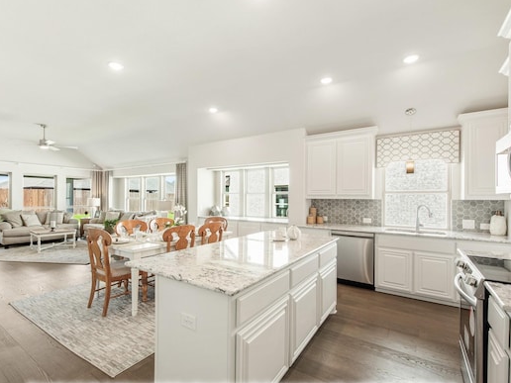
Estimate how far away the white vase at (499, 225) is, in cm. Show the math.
Edges: (498, 211), (498, 236)
True span ≈ 32.5 cm
Span in pixels = 236 − 211 = 25 px
Focal length ≈ 260 px
Distance = focal length × true span / span in pixels = 260 × 32.5 / 25 = 338.0 cm
